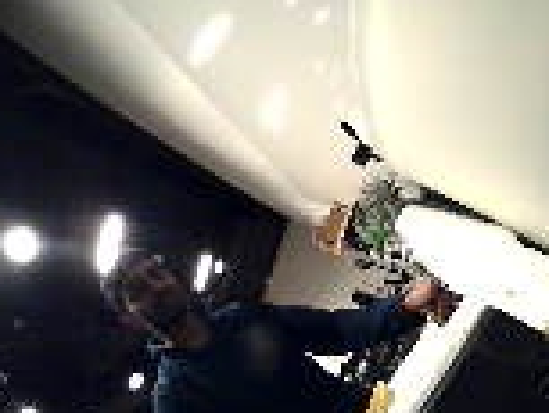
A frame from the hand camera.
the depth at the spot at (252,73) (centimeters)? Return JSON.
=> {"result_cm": 120.2}
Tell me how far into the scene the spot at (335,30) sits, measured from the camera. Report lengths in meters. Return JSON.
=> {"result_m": 0.743}
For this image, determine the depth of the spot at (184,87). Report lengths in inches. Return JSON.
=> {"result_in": 64.3}
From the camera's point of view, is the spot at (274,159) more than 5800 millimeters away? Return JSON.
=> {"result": false}
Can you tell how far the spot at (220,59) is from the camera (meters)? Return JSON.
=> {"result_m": 1.183}
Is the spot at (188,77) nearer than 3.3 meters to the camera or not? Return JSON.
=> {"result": true}
